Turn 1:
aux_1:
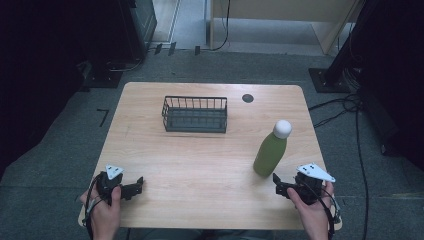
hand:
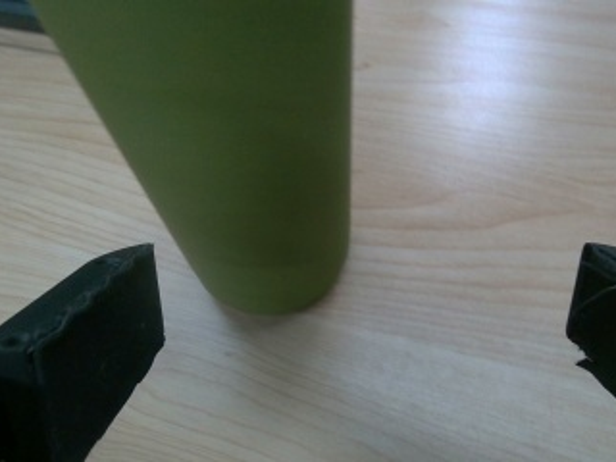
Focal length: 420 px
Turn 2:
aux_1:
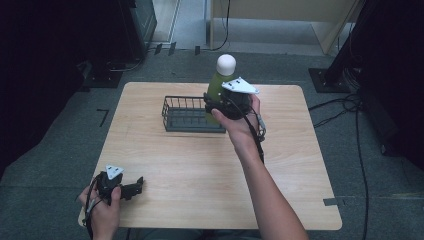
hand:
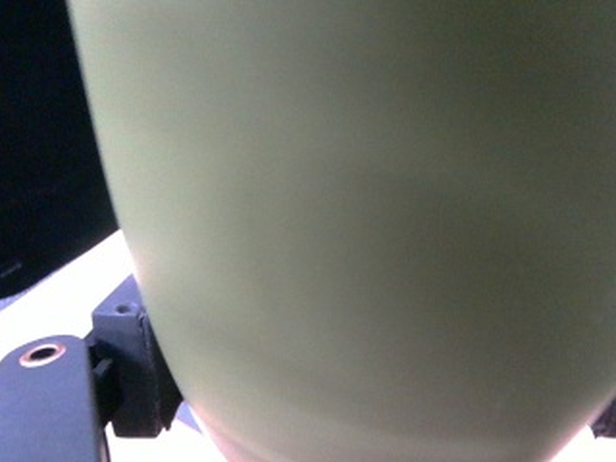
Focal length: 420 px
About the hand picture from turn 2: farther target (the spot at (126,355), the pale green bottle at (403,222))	the spot at (126,355)
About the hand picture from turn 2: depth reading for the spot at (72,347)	6.9 centimetres
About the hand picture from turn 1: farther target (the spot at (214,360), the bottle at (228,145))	the spot at (214,360)
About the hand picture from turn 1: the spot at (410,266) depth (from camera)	18.9 centimetres
